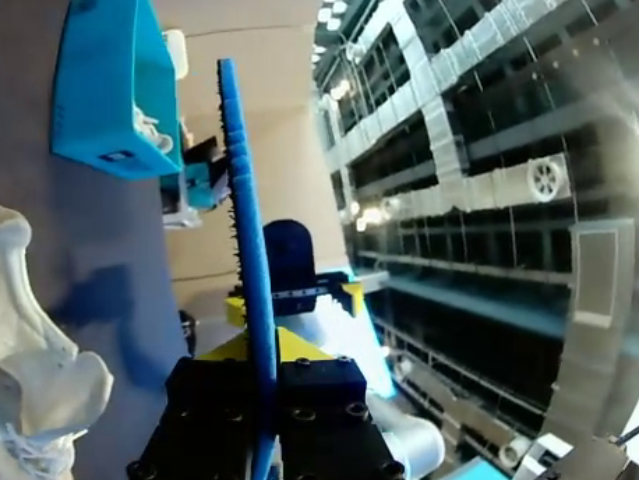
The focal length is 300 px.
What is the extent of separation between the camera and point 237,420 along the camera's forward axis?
6.6 centimetres

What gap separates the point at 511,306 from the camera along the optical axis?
4.32 metres

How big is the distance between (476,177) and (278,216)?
12.322 feet

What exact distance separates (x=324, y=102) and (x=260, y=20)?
6097 mm

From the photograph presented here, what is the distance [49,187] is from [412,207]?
20.637 ft

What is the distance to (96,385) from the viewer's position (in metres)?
0.13

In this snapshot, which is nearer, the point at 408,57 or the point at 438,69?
the point at 438,69

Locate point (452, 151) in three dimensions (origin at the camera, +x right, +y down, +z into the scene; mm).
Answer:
(2445, -1506, 4760)

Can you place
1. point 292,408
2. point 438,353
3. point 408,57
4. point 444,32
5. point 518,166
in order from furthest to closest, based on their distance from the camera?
point 438,353
point 408,57
point 444,32
point 518,166
point 292,408

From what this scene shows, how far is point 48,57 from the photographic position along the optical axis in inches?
8.74

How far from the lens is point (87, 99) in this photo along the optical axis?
27.5 cm

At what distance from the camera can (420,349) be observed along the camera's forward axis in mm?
6581

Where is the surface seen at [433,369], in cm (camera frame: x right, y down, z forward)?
(279.2, 304.8, 619.8)

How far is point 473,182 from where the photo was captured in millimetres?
4548

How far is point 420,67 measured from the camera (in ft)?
15.36

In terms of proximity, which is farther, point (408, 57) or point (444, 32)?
point (408, 57)

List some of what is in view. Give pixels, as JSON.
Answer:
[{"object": "insole", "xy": [246, 295]}]

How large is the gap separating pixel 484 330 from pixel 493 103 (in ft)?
13.33
